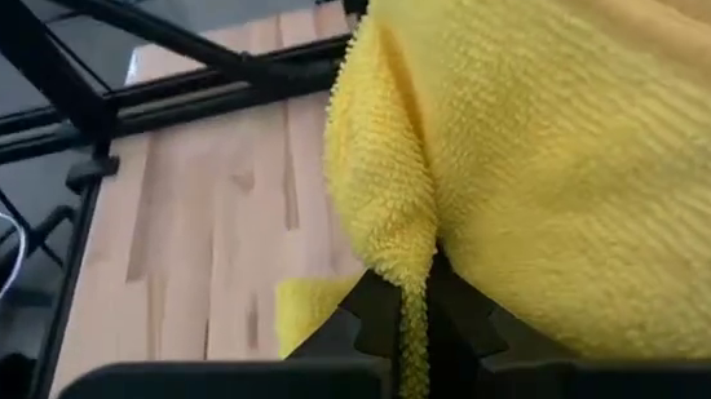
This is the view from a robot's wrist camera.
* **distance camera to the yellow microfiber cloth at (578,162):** 3.2 inches.
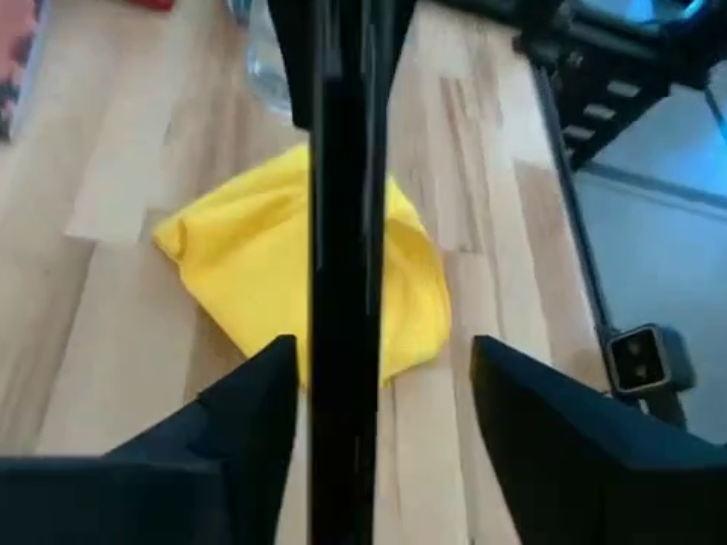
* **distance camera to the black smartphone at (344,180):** 3.0 inches.
